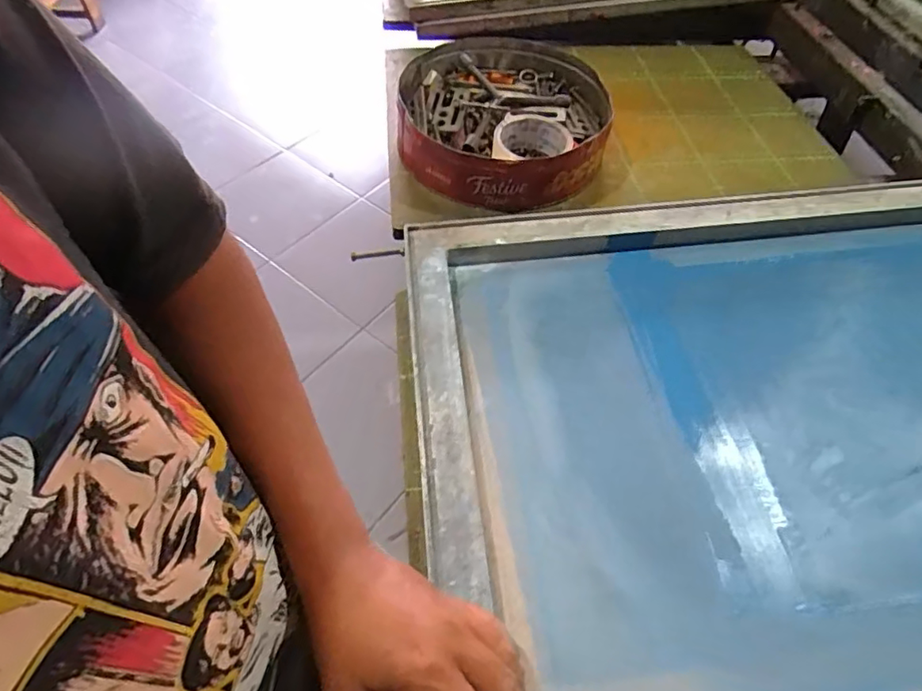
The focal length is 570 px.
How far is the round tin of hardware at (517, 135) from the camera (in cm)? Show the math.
Edge pixels: (396, 122), (613, 122)
Actual size ~ 27.3 cm
Apparent size = 613 - 396 = 217 px
Distance = focal length * actual size / apparent size = 570 * 27.3 / 217 = 71.7 cm
